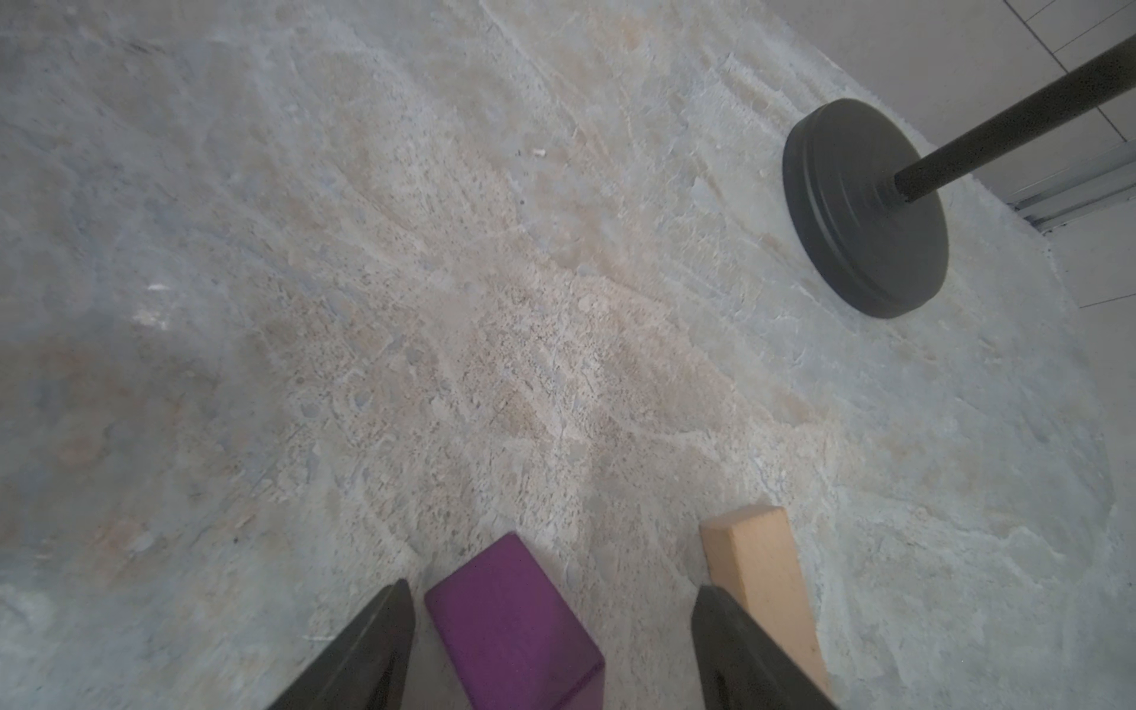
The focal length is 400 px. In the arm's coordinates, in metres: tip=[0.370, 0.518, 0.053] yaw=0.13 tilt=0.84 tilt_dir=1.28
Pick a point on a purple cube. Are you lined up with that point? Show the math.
Purple cube: pixel (526, 657)
Where the gripper would land if lowered vertically: (535, 586)
Gap right in the image ≈ -0.005 m
Gap up in the image ≈ -0.013 m
Image right, in the arm's axes = (cos(yaw), sin(yaw)) = (cos(0.13), sin(0.13)) = (0.992, 0.130)
Image up, in the arm's axes = (-sin(yaw), cos(yaw)) = (-0.130, 0.992)
Move = gap right × image right + gap up × image up = -0.005 × (0.992, 0.130) + (-0.013) × (-0.130, 0.992) = (-0.003, -0.014) m
Goal = tip + move = (0.370, 0.518) + (-0.003, -0.014) = (0.367, 0.504) m
Distance to move = √((-0.003)² + (-0.014)²) = 0.014 m
Lined up (within 0.02 m)? 0.014 < 0.02, so yes
